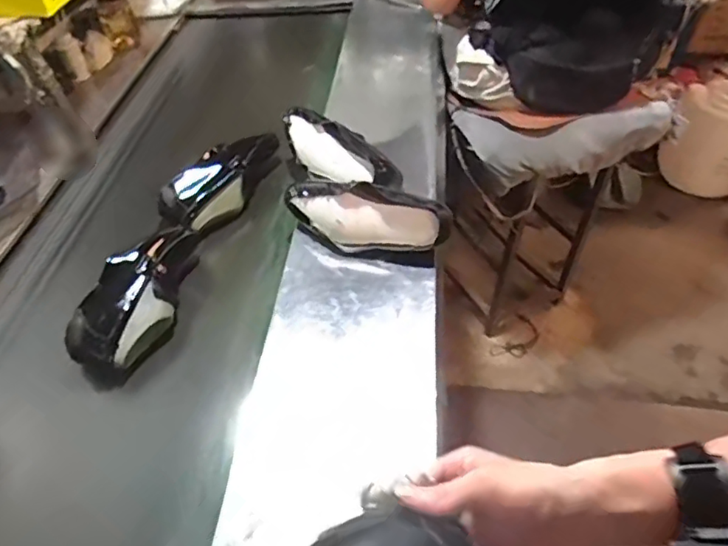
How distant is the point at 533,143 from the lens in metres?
1.198

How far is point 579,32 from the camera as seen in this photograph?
109.4 cm

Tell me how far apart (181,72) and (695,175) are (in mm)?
1608

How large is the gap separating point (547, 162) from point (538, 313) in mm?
728

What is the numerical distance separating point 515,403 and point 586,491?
54.76 inches

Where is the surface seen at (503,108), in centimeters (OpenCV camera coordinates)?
(30.0, -35.3, 125.4)

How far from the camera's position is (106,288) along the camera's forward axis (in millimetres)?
812

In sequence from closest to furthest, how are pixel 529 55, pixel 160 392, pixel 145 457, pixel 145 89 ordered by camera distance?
pixel 145 457 → pixel 160 392 → pixel 529 55 → pixel 145 89

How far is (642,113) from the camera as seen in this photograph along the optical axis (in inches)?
49.15

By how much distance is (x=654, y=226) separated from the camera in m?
1.950

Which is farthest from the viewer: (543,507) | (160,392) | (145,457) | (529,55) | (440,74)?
(440,74)

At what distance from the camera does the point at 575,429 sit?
66.34 inches

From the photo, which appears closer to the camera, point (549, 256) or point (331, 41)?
point (331, 41)

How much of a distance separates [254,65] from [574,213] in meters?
1.166

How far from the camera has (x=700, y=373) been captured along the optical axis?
166.5 centimetres

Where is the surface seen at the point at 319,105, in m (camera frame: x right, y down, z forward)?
(-0.117, -0.442, 1.537)

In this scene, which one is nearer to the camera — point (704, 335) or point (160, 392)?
point (160, 392)

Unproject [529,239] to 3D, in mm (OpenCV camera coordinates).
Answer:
(543, -110, 1917)

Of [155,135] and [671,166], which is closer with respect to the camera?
[155,135]

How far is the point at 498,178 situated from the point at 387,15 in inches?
23.77

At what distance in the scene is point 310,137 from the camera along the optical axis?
1.029 meters

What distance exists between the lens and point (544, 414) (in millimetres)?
1720

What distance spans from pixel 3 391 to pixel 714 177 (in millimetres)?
1981
